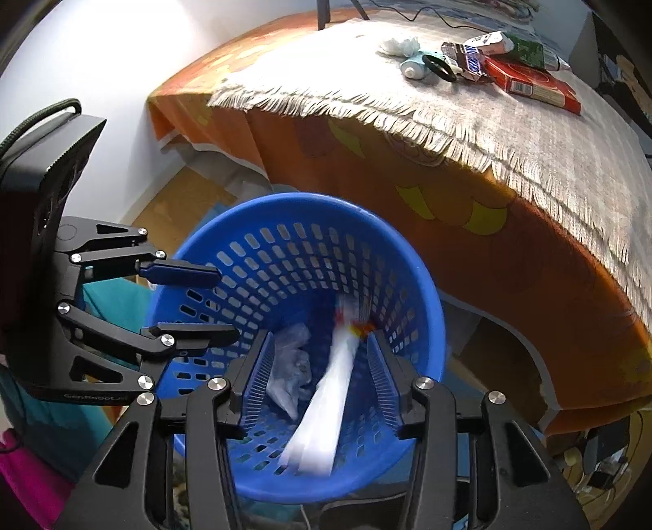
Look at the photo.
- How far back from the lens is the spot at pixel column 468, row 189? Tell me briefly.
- The z-distance from the camera to the spot at pixel column 468, row 189 is 148 millimeters.
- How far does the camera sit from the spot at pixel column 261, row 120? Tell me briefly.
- The spot at pixel column 261, row 120 appears at a camera distance of 251 millimeters.
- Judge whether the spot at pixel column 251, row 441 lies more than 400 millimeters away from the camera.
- No
